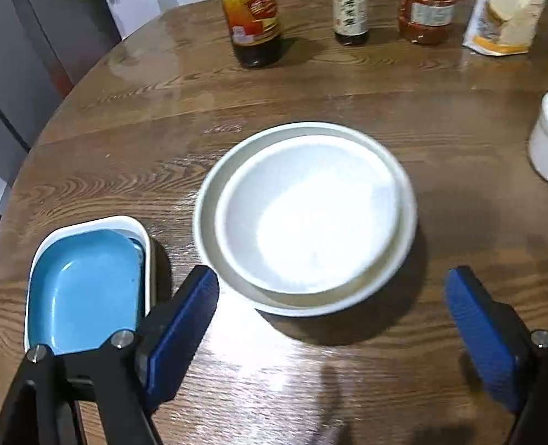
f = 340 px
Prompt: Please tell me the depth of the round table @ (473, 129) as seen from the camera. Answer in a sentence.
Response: Looking through the camera, the round table @ (473, 129) is about 0.283 m away.

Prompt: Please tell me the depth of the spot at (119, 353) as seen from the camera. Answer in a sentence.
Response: Looking through the camera, the spot at (119, 353) is about 0.076 m away.

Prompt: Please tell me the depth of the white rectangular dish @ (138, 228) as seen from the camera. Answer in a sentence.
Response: Looking through the camera, the white rectangular dish @ (138, 228) is about 0.261 m away.

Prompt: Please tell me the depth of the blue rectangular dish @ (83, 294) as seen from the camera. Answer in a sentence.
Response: Looking through the camera, the blue rectangular dish @ (83, 294) is about 0.260 m away.

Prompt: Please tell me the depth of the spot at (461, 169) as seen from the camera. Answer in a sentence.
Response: Looking through the camera, the spot at (461, 169) is about 0.264 m away.

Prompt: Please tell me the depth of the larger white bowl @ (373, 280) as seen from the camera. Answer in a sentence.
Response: Looking through the camera, the larger white bowl @ (373, 280) is about 0.179 m away.

